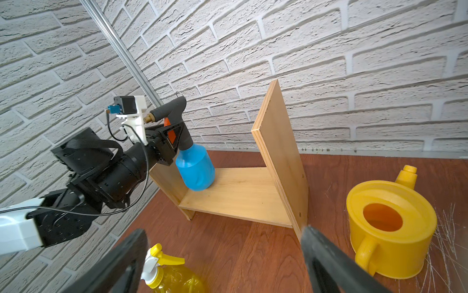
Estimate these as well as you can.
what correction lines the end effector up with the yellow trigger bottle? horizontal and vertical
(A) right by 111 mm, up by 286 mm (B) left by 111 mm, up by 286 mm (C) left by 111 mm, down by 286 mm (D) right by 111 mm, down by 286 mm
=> C
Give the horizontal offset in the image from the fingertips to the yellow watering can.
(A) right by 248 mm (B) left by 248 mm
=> A
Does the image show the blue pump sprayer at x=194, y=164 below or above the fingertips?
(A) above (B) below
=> A
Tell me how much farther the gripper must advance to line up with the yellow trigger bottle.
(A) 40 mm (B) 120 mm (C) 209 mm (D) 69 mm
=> B
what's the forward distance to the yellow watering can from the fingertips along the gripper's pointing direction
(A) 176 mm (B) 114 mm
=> B
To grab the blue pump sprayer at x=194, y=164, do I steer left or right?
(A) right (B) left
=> B
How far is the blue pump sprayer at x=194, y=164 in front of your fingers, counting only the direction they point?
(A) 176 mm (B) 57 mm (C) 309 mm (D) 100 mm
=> C
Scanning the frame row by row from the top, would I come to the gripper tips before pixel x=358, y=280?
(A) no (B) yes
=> B
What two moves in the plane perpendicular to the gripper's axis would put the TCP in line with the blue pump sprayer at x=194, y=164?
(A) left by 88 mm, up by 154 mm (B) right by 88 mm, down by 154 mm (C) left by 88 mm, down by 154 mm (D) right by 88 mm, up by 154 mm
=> C
